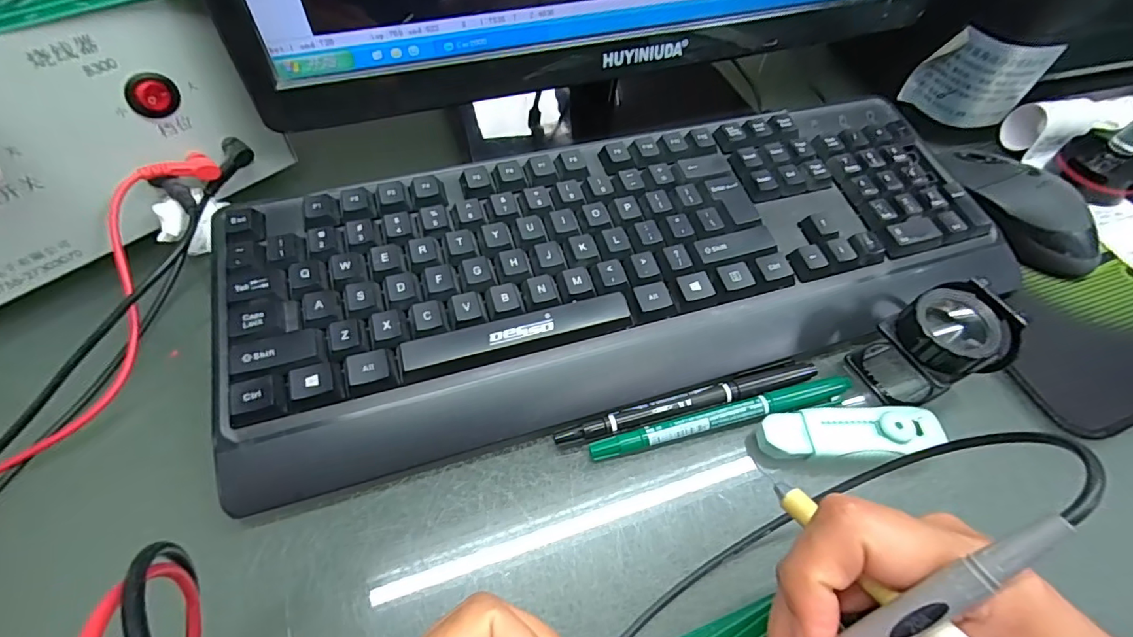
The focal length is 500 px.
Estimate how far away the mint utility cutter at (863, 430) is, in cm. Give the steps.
Edges: (755, 435), (944, 430)
Real size across the line of sight ≈ 9.2 cm
Apparent size = √((944 − 755)² + (435 − 430)²) = 189 px
Distance from the camera = focal length × real size / apparent size = 500 × 9.2 / 189 = 24.3 cm
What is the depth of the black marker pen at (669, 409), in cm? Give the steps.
Edges: (553, 440), (816, 367)
Real size across the line of sight ≈ 13.9 cm
Apparent size = √((816 − 553)² + (440 − 367)²) = 273 px
Distance from the camera = focal length × real size / apparent size = 500 × 13.9 / 273 = 25.5 cm
